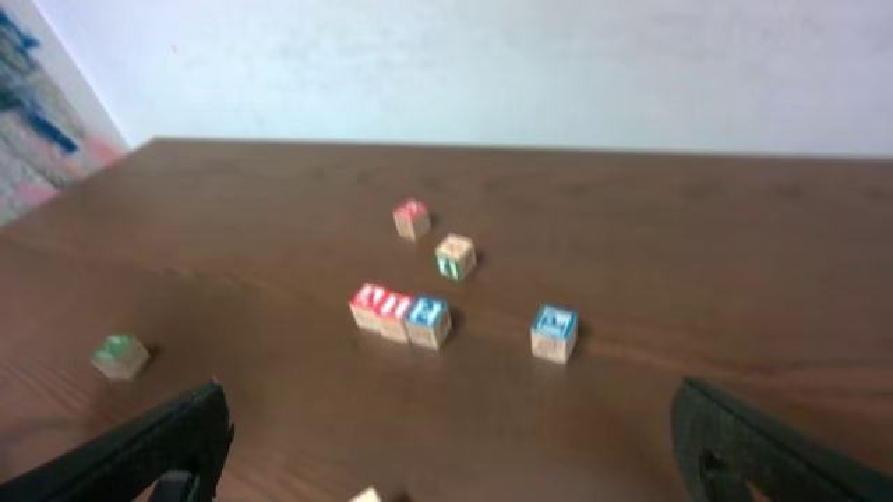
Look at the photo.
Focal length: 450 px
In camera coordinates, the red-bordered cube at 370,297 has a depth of 42.4 centimetres.
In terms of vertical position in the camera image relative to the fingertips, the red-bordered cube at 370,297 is further up.
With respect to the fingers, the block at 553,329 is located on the right.
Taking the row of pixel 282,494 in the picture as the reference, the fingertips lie above it.
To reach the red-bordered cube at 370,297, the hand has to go left.
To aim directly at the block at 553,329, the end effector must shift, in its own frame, down.
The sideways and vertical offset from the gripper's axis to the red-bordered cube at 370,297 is 6.9 centimetres left and 14.6 centimetres down.
